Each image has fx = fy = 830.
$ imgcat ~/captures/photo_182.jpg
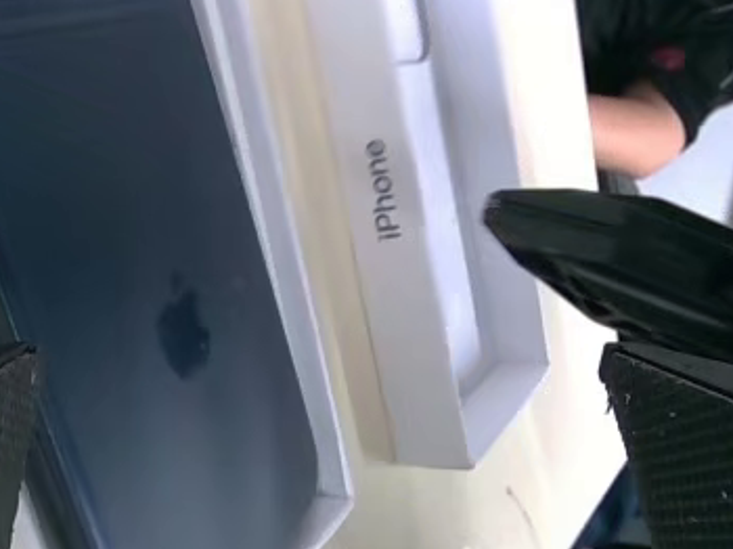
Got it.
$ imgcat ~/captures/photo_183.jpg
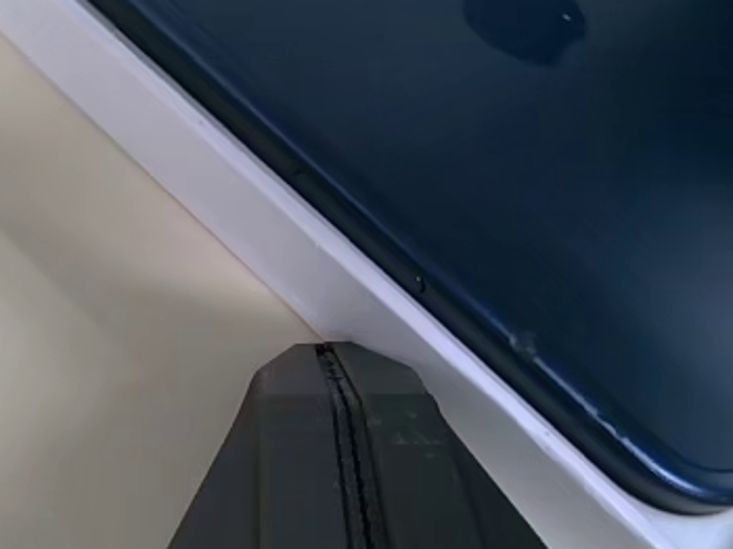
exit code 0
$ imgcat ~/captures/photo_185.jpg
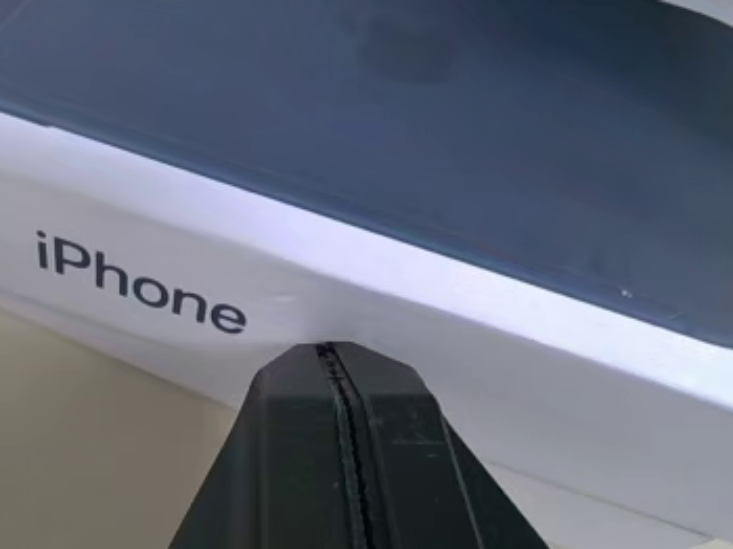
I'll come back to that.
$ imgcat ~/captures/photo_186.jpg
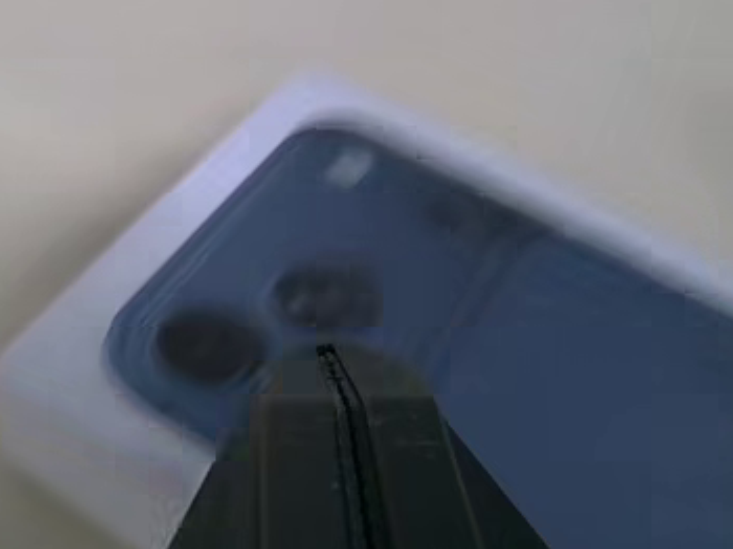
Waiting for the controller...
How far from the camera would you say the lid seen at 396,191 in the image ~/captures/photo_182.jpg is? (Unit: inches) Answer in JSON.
{"estimate_in": 10.0}
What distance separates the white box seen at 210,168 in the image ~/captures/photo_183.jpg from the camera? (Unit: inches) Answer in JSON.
{"estimate_in": 3.7}
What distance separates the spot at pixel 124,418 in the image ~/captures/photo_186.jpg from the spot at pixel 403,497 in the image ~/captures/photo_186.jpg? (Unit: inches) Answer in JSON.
{"estimate_in": 2.4}
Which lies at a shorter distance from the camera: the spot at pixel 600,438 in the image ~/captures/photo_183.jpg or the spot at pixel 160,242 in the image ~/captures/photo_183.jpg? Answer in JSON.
{"estimate": "spot at pixel 600,438 in the image ~/captures/photo_183.jpg"}
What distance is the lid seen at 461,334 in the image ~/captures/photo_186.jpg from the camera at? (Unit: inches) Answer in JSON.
{"estimate_in": 5.3}
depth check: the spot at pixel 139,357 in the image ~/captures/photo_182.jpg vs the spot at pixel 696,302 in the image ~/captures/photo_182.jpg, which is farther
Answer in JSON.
{"estimate": "spot at pixel 696,302 in the image ~/captures/photo_182.jpg"}
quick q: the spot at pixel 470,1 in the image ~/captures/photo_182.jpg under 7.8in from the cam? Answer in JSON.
{"estimate": false}
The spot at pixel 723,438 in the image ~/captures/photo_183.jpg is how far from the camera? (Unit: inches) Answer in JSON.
{"estimate_in": 3.6}
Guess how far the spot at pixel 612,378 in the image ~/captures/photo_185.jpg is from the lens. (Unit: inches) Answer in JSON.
{"estimate_in": 3.6}
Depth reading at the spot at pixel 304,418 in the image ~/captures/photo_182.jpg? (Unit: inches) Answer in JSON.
{"estimate_in": 7.3}
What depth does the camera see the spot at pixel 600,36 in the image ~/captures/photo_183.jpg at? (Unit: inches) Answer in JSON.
{"estimate_in": 4.6}
